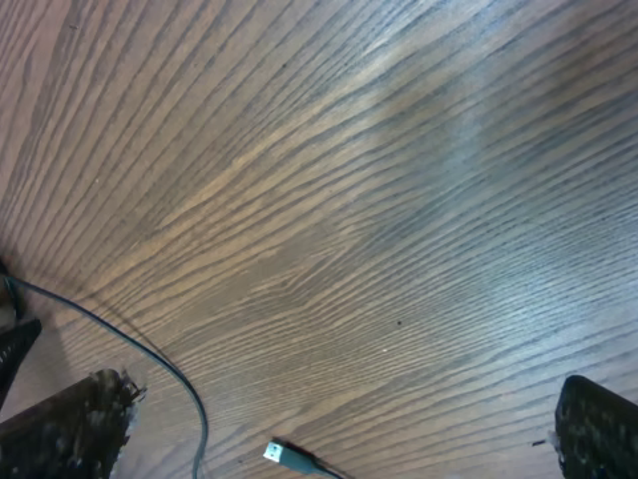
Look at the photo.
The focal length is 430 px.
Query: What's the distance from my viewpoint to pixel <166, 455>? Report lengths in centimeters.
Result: approx. 44.1 centimeters
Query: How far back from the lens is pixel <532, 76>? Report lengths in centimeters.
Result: approx. 16.3 centimeters
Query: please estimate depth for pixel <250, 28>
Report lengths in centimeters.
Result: approx. 19.9 centimeters
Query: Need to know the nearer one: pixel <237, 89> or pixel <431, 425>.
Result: pixel <237, 89>
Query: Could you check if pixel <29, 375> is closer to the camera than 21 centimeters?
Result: no
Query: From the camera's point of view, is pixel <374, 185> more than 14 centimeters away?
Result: yes
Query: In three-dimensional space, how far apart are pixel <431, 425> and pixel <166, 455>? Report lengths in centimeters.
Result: approx. 29.4 centimeters
